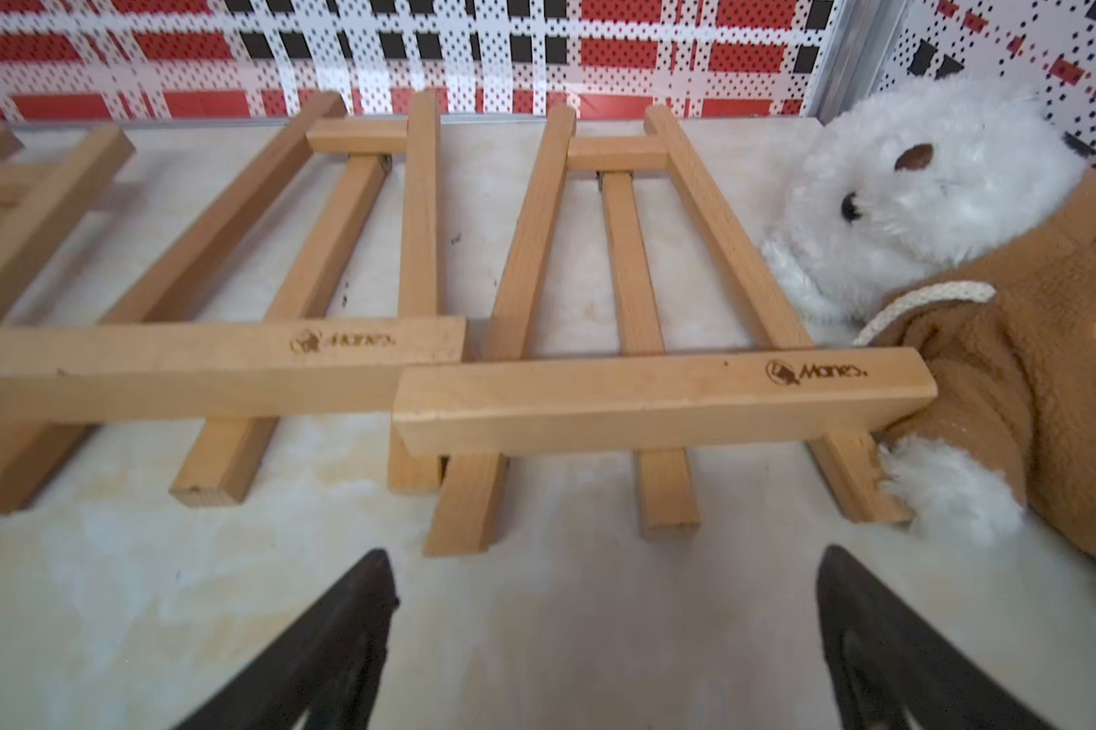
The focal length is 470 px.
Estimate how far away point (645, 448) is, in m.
0.188
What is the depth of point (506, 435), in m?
0.170
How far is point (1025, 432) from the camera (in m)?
0.168
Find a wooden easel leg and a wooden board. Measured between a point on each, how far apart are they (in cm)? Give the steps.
Wooden easel leg: at (670, 513), depth ≈ 17.3 cm
Wooden board: at (153, 370), depth ≈ 16.3 cm
Offset in the image plane ≈ 18.8 cm
Depth offset = 17.3 - 16.3 = 1.0 cm
Straight-line distance = √(offset in the image plane² + depth offset²) = √(18.8² + 1.0²) = 18.8 cm
